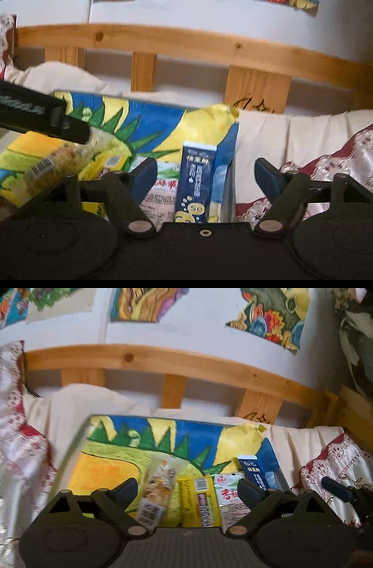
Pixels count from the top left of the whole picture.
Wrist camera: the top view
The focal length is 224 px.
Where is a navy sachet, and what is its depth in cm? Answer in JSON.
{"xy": [196, 184], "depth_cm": 22.9}
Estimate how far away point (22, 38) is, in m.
0.43
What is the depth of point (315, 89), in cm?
40.2
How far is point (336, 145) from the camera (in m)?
0.27
